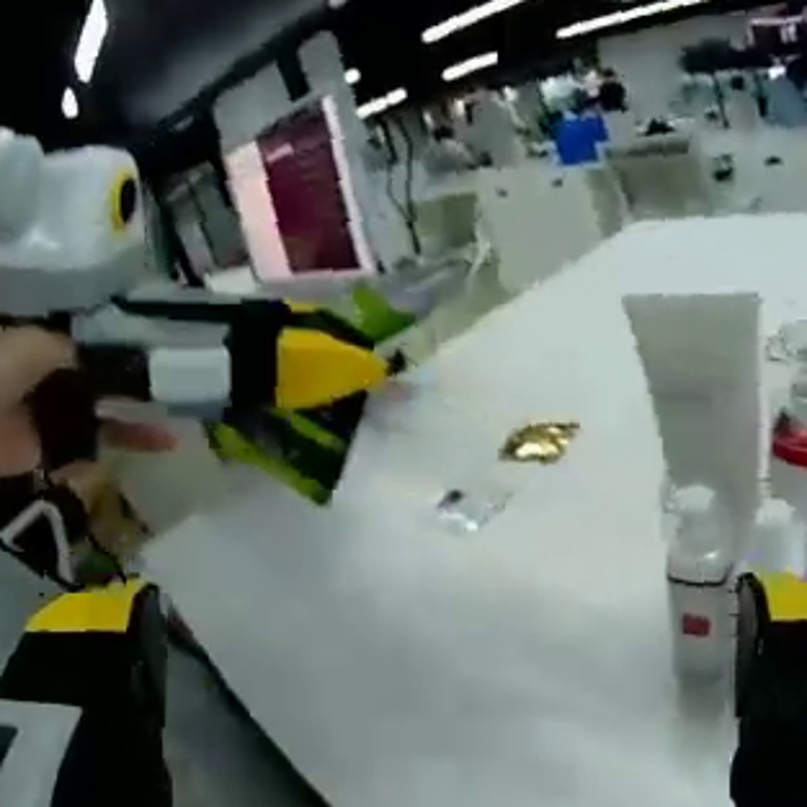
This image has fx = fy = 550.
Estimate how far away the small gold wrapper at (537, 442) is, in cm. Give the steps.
Physical span ≈ 6.3 cm
Edge pixels: (506, 442), (571, 442)
Span in the image = 571 - 506 = 65 px
Depth = focal length × physical span / span in the image = 550 × 6.3 / 65 = 53.3 cm
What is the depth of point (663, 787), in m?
0.176
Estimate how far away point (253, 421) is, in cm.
23.3
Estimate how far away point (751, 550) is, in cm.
17.7
